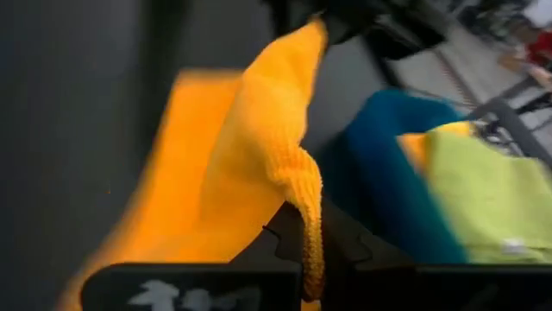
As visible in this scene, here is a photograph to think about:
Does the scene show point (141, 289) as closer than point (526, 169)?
Yes

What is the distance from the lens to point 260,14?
0.392 metres

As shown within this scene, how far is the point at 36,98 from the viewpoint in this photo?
0.188m

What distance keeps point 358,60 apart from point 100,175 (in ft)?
1.401

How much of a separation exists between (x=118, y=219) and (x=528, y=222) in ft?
1.159

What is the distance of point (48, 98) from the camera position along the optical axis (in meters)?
0.193

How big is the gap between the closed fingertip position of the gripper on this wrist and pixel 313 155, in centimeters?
19.2

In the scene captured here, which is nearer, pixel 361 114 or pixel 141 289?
pixel 141 289

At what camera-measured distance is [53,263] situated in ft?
0.499

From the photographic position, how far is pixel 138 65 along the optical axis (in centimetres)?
24.5

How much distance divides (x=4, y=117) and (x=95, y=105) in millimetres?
50

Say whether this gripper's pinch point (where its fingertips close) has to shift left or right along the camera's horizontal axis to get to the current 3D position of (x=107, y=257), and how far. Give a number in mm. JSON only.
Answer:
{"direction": "left", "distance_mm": 111}

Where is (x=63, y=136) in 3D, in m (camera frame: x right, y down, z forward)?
(-0.143, -0.014, 0.185)

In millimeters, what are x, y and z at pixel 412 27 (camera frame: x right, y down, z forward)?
(93, -88, 190)

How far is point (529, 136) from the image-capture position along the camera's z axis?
1.741m

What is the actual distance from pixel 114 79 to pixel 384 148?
264mm

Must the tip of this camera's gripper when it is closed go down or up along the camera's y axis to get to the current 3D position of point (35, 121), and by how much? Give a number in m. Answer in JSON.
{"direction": "up", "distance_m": 0.042}

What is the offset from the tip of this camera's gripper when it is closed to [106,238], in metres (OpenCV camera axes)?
(-0.115, 0.032, 0.060)

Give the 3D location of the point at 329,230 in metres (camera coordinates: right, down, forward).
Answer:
(0.014, 0.020, 0.075)

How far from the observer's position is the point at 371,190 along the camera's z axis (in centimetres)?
31.6

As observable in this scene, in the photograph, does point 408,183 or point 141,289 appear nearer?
point 141,289

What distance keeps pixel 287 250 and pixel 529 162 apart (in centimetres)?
38.3

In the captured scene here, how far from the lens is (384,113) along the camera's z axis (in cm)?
29.8

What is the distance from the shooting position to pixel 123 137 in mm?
205

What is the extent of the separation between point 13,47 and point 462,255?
1.239 feet

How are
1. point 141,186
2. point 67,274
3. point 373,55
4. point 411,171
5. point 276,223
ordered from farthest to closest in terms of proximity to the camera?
point 373,55 > point 411,171 > point 141,186 > point 67,274 > point 276,223

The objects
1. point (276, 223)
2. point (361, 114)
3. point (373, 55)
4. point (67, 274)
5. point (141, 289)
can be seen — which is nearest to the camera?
point (141, 289)
